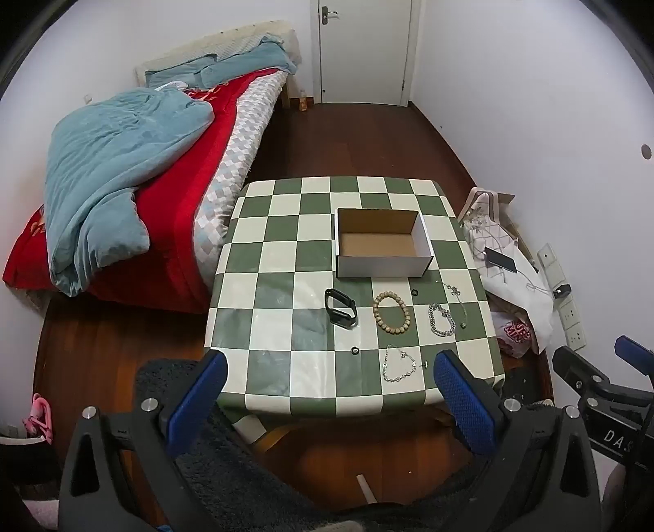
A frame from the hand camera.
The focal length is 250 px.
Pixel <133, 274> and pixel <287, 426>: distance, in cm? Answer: about 60.0 cm
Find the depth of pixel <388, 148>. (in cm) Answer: about 151.2 cm
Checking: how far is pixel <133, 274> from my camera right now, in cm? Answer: about 58.0 cm
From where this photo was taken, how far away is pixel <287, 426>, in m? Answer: about 0.451 m
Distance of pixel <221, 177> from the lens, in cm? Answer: about 64.9 cm
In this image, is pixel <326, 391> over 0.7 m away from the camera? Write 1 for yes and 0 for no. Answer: 0
